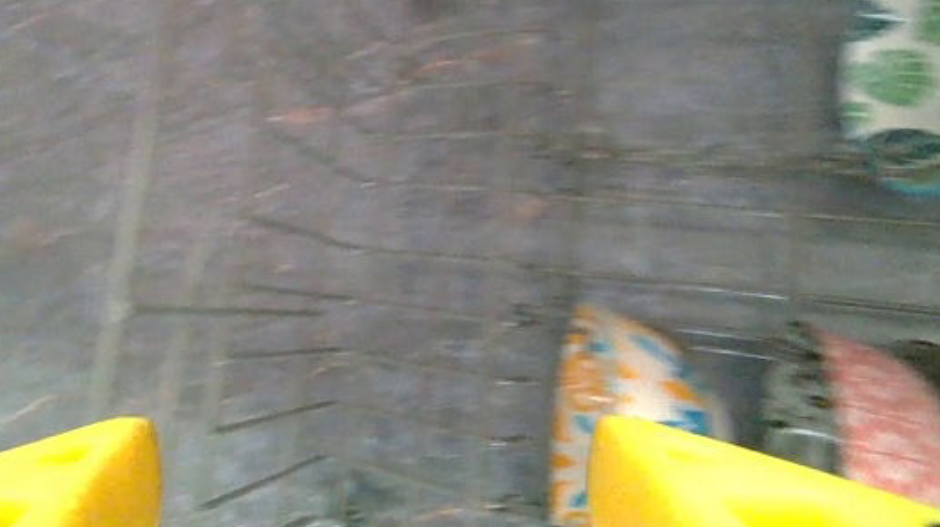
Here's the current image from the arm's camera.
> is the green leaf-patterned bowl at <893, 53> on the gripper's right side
yes
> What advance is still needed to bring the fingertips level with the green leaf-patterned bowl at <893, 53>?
Roughly 25.9 cm.
